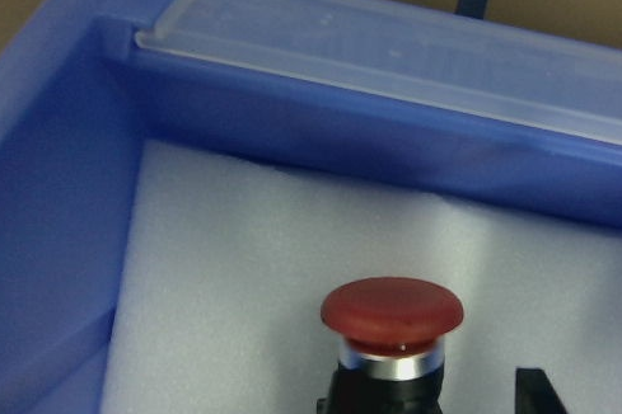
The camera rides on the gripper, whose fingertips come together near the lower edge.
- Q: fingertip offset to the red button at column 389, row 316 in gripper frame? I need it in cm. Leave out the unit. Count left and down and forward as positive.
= 1.3, -2.7, -0.8
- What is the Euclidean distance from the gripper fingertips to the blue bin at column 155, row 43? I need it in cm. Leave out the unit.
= 11.6
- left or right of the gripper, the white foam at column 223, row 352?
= left
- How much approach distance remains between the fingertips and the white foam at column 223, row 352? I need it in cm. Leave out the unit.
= 2.3
